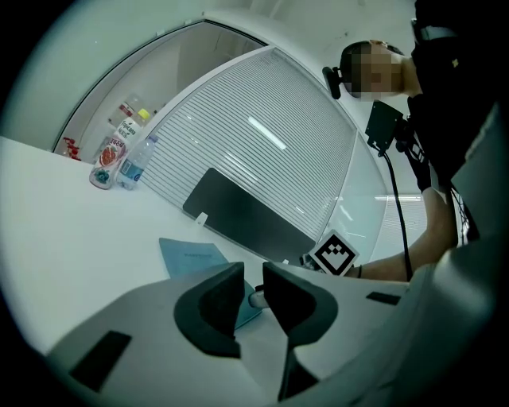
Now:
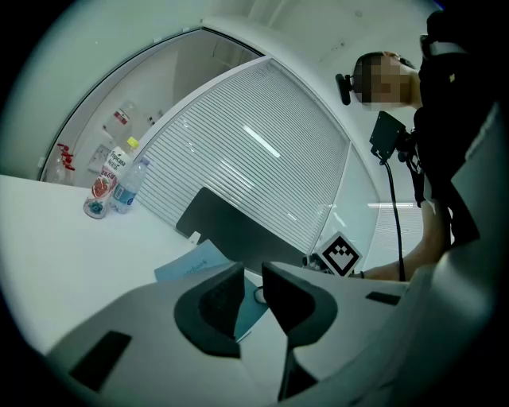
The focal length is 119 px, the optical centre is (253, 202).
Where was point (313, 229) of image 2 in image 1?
[320, 217]
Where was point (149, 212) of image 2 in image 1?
[154, 196]
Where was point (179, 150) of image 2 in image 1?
[185, 135]
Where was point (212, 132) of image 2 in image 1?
[218, 118]
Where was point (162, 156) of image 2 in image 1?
[168, 141]
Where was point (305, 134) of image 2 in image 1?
[310, 122]
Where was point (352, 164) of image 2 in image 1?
[359, 154]
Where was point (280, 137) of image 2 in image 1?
[285, 124]
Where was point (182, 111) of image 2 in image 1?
[186, 99]
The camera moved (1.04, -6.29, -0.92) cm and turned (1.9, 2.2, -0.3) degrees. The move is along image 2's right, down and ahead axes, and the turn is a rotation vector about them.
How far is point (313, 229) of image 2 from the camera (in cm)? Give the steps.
In image 1: (320, 217)
Lens distortion: too large to triangulate
Depth ≈ 83.0 cm
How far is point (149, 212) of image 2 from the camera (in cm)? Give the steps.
In image 1: (154, 196)
Lens distortion: too large to triangulate
Depth ≈ 45.1 cm
